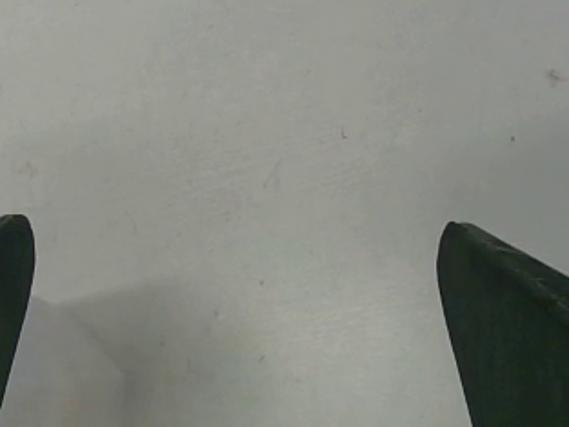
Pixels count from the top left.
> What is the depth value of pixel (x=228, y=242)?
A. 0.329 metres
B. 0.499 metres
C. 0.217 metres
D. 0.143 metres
B
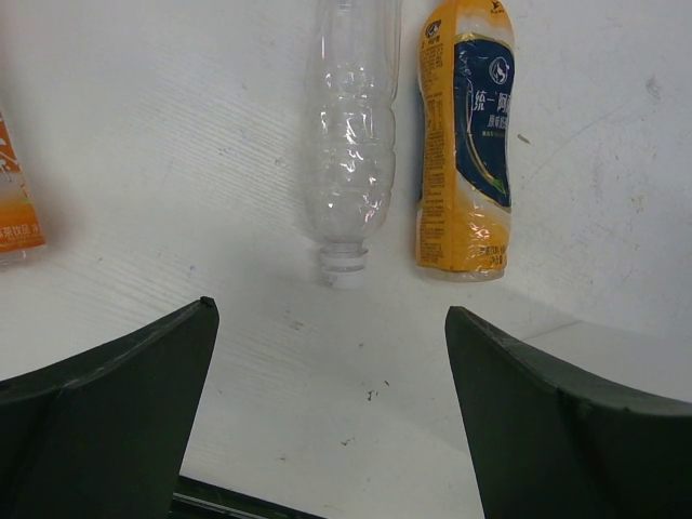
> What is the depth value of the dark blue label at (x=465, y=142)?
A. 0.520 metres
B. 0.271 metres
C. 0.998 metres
B
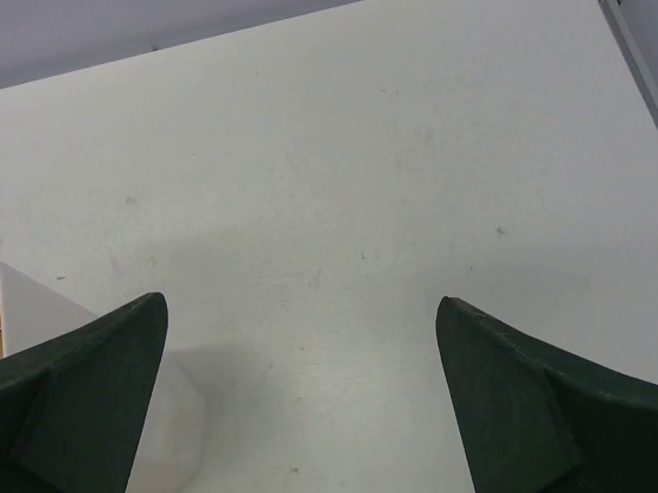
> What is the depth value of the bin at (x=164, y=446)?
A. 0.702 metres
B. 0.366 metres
B
